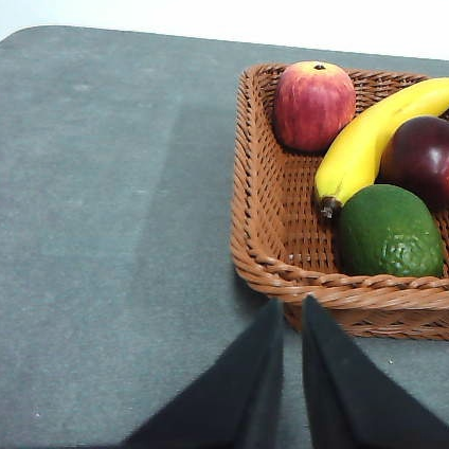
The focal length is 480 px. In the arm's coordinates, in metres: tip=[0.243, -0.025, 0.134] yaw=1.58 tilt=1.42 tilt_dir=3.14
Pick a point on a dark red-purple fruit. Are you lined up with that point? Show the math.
Dark red-purple fruit: pixel (430, 158)
Going straight down, the gripper lands: below the image
Offset right in the image ≈ 0.096 m
Offset up in the image ≈ 0.205 m
Image right, in the arm's axes = (cos(yaw), sin(yaw)) = (cos(1.58), sin(1.58)) = (-0.009, 1.000)
Image up, in the arm's axes = (-sin(yaw), cos(yaw)) = (-1.000, -0.009)
Move = offset right · image right + offset up · image up = 0.096 · (-0.009, 1.000) + 0.205 · (-1.000, -0.009) = (-0.206, 0.094) m
Target = tip + move = (0.243, -0.025) + (-0.206, 0.094) = (0.037, 0.069) m
Length of the move = √((-0.206)² + 0.094²) = 0.226 m
Lined up (within 0.02 m)? 0.226 ≥ 0.02, so no
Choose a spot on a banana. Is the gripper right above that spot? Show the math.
Banana: pixel (380, 131)
Going straight down, the gripper lands: below the image
Offset right in the image ≈ 0.070 m
Offset up in the image ≈ 0.254 m
Image right, in the arm's axes = (cos(yaw), sin(yaw)) = (cos(1.58), sin(1.58)) = (-0.009, 1.000)
Image up, in the arm's axes = (-sin(yaw), cos(yaw)) = (-1.000, -0.009)
Move = offset right · image right + offset up · image up = 0.070 · (-0.009, 1.000) + 0.254 · (-1.000, -0.009) = (-0.255, 0.068) m
Target = tip + move = (0.243, -0.025) + (-0.255, 0.068) = (-0.012, 0.043) m
Length of the move = √((-0.255)² + 0.068²) = 0.264 m
Lined up (within 0.02 m)? 0.264 ≥ 0.02, so no
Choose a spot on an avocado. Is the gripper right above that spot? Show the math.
Avocado: pixel (391, 232)
Going straight down, the gripper lands: below the image
Offset right in the image ≈ 0.054 m
Offset up in the image ≈ 0.117 m
Image right, in the arm's axes = (cos(yaw), sin(yaw)) = (cos(1.58), sin(1.58)) = (-0.009, 1.000)
Image up, in the arm's axes = (-sin(yaw), cos(yaw)) = (-1.000, -0.009)
Move = offset right · image right + offset up · image up = 0.054 · (-0.009, 1.000) + 0.117 · (-1.000, -0.009) = (-0.117, 0.053) m
Target = tip + move = (0.243, -0.025) + (-0.117, 0.053) = (0.126, 0.028) m
Length of the move = √((-0.117)² + 0.053²) = 0.128 m
Lined up (within 0.02 m)? 0.128 ≥ 0.02, so no
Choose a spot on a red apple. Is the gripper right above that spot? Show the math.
Red apple: pixel (313, 104)
Going straight down, the gripper lands: below the image
Offset right in the image ≈ 0.019 m
Offset up in the image ≈ 0.273 m
Image right, in the arm's axes = (cos(yaw), sin(yaw)) = (cos(1.58), sin(1.58)) = (-0.009, 1.000)
Image up, in the arm's axes = (-sin(yaw), cos(yaw)) = (-1.000, -0.009)
Move = offset right · image right + offset up · image up = 0.019 · (-0.009, 1.000) + 0.273 · (-1.000, -0.009) = (-0.273, 0.017) m
Target = tip + move = (0.243, -0.025) + (-0.273, 0.017) = (-0.030, -0.008) m
Length of the move = √((-0.273)² + 0.017²) = 0.274 m
Lined up (within 0.02 m)? 0.274 ≥ 0.02, so no
